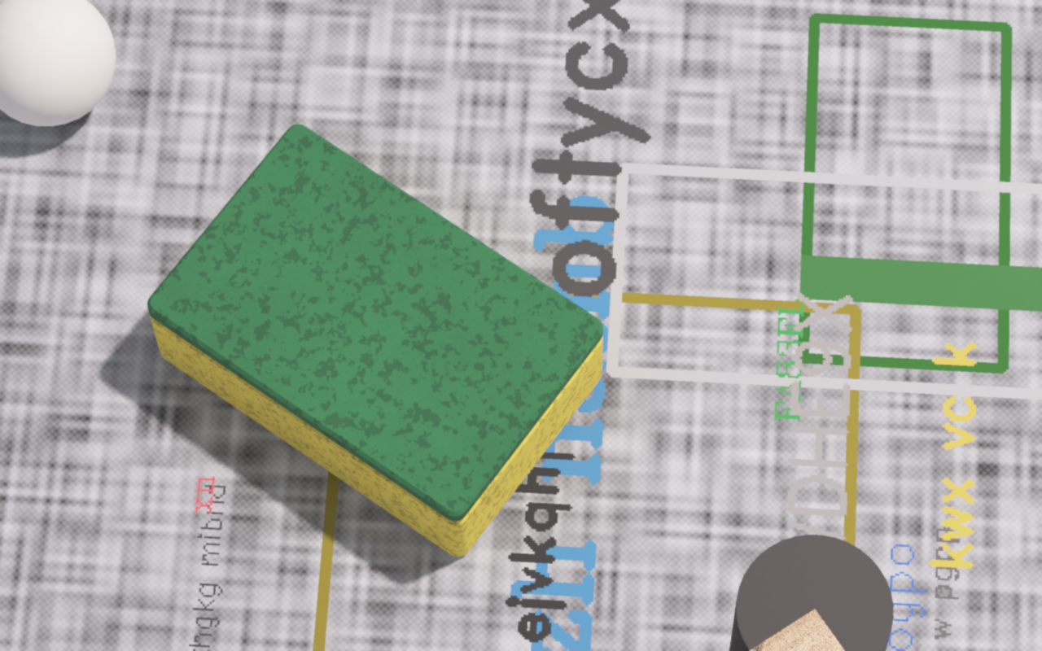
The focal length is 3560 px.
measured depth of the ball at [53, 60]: 100.1 cm.
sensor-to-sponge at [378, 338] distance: 96.8 cm.
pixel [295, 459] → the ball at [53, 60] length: 13.1 cm.
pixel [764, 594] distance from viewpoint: 43.9 cm.
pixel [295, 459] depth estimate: 99.4 cm.
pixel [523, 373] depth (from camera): 96.4 cm.
